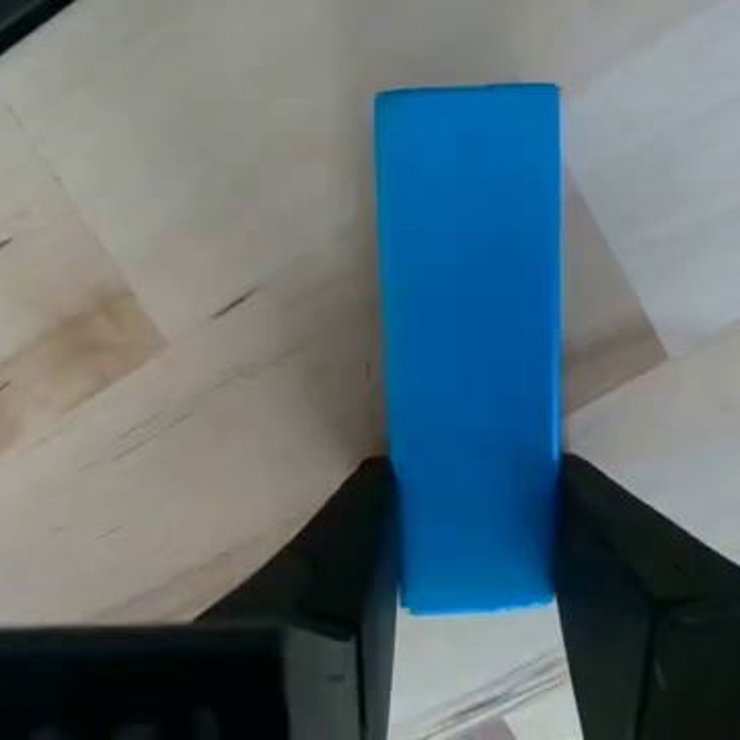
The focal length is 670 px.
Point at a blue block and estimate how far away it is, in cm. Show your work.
Pixel: (467, 309)
Edges: (466, 87), (482, 613)
Size in the image = sqrt((482 - 466)^2 + (613 - 87)^2) = 526 px
Real size ≈ 7.1 cm
Depth = focal length * real size / size in the image = 670 * 7.1 / 526 = 9.0 cm
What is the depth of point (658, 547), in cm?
7.3
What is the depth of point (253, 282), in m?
0.100
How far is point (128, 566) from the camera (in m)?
0.111
